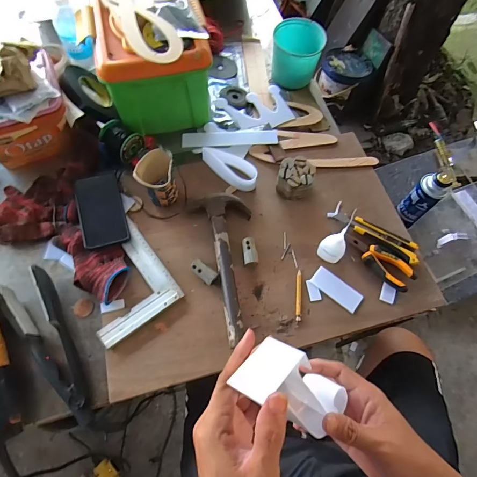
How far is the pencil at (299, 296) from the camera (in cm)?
58.8
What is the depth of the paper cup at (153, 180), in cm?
62.3
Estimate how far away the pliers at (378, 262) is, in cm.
60.9
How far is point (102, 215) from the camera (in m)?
0.619
